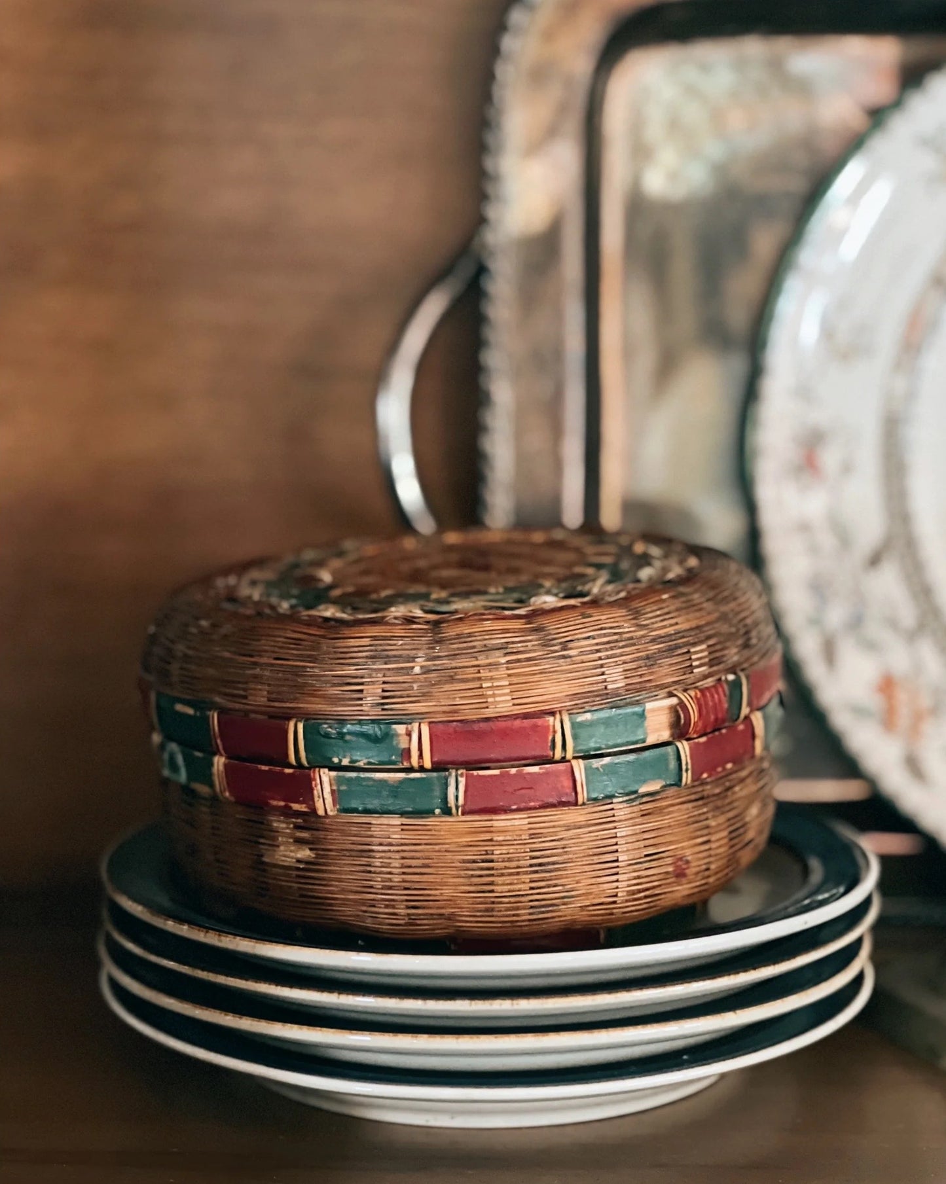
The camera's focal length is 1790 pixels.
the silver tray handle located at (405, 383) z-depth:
609 millimeters.
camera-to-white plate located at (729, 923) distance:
458 millimeters.
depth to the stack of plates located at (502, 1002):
434 millimeters.
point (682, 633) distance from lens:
455 millimeters.
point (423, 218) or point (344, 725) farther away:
Point (423, 218).
